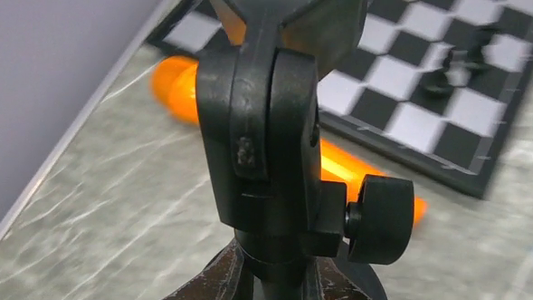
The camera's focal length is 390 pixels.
> The small knob — how wide is it in reality?
0.019 metres
> Say the depth of the small knob.
0.108 metres
> Need depth of the orange microphone from the camera.
0.304 metres
